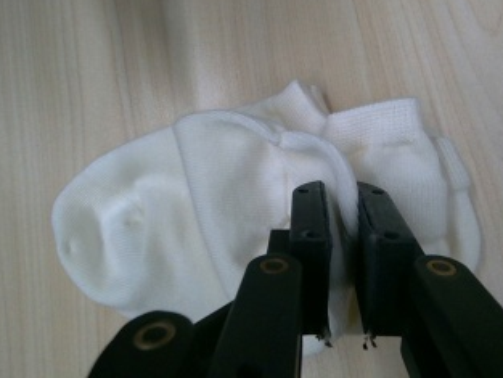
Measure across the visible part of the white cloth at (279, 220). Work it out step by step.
Real span ≈ 15.2 cm
Edges: (77, 285), (460, 163)
Apparent span = sqrt((460 - 77)^2 + (285 - 163)^2) = 402 px
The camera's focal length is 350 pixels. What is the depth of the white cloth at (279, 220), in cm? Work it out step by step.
Distance from the camera = focal length * real span / apparent span = 350 * 15.2 / 402 = 13.2 cm
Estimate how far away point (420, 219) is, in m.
0.106
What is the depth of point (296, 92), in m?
0.126
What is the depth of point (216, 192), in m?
0.110
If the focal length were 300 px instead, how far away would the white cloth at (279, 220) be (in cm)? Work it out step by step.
Distance from the camera = focal length * real span / apparent span = 300 * 15.2 / 402 = 11.3 cm
